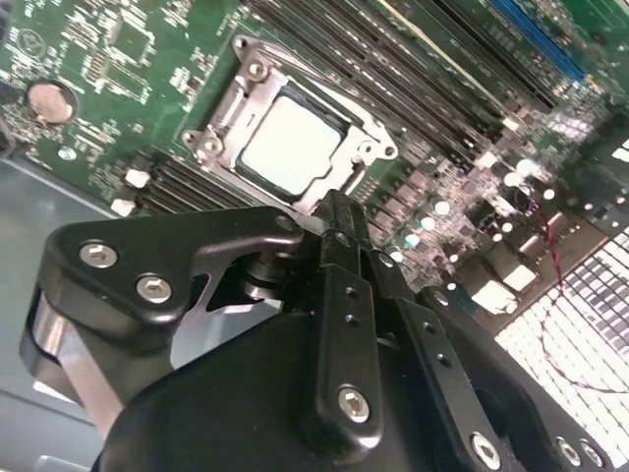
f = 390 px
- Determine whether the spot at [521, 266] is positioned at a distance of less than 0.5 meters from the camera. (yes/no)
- yes
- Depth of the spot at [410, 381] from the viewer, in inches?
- 3.2 inches.
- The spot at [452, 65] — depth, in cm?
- 19.7 centimeters or so.
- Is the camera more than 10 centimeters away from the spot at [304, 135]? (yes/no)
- yes
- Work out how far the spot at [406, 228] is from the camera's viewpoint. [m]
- I'd say 0.244 meters.
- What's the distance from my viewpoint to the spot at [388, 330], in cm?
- It's about 9.8 centimeters away.
